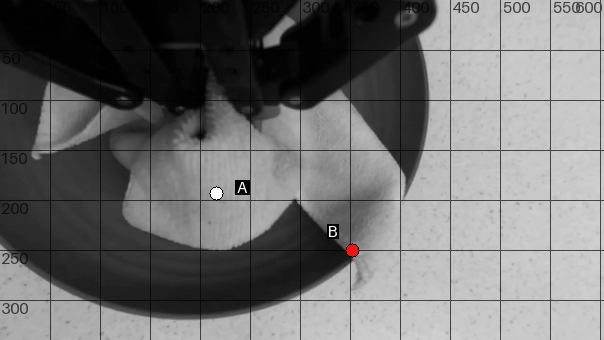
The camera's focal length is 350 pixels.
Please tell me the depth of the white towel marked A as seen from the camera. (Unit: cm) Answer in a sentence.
The distance between the camera and the white towel marked A comes out to 14.3 cm.
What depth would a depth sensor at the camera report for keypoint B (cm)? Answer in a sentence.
The estimated depth of keypoint B from the camera is 18.6 cm.
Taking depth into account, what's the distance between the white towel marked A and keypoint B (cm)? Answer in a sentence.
The distance from the white towel marked A to keypoint B is 8.3 cm.
